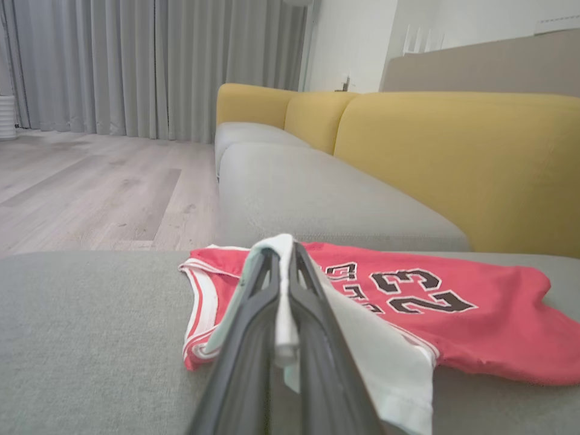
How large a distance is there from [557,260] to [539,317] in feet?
1.264

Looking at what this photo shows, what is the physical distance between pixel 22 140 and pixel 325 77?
2713mm

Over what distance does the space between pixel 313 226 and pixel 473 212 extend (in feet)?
1.471

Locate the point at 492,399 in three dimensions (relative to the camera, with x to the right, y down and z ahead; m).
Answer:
(0.153, 0.137, 0.213)

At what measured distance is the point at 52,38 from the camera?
2.743m

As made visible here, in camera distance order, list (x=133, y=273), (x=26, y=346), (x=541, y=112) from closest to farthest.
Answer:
(x=26, y=346)
(x=133, y=273)
(x=541, y=112)

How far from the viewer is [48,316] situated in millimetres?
242

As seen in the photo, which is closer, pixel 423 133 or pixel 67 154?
pixel 423 133

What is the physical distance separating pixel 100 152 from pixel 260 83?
6.099 ft

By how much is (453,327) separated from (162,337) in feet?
0.823

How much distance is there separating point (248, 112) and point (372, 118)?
1623 millimetres

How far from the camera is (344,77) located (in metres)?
2.287

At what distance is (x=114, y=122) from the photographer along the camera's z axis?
314.8 cm

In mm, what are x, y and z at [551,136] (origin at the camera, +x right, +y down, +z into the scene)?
(549, -170, 617)

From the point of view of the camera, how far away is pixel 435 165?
90.0 cm

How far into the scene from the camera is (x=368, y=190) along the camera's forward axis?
2.774 ft

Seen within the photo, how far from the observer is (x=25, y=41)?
8.809 feet

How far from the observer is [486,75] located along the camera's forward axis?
1.107 m

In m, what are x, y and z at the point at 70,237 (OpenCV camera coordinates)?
(-0.831, 0.073, 1.074)

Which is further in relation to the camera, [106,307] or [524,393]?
[106,307]

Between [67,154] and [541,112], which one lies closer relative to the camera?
[541,112]

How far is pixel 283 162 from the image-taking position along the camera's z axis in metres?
1.069

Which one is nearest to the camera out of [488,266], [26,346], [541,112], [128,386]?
[128,386]
